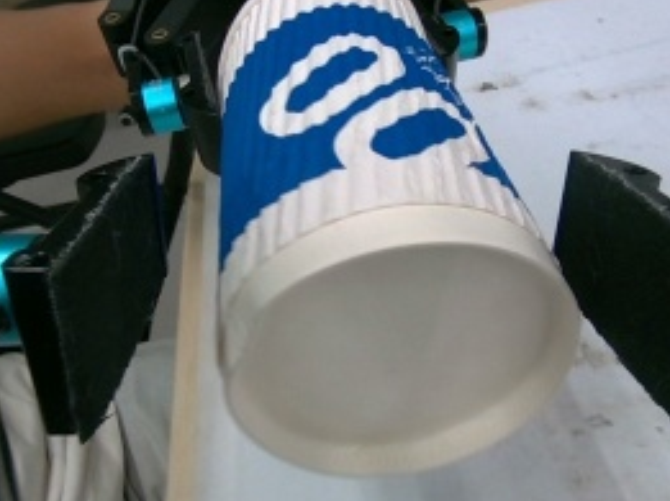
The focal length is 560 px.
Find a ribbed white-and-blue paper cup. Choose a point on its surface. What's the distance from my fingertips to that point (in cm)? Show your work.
Where the fingertips would meet: pixel (359, 250), depth ≈ 11.2 cm
Ribbed white-and-blue paper cup: pixel (401, 327), depth ≈ 9.3 cm
Forward = object depth − fingertip depth = 9.3 − 11.2 = -1.9 cm
Right of the fingertips ≈ 0.5 cm
Down from the fingertips ≈ 1.2 cm
Total distance = √(forward² + right² + down²) = √((-1.9)² + 0.5² + 1.2²) = 2.3 cm
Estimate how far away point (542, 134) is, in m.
0.368
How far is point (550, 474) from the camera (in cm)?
20.3
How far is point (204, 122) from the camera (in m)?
0.152
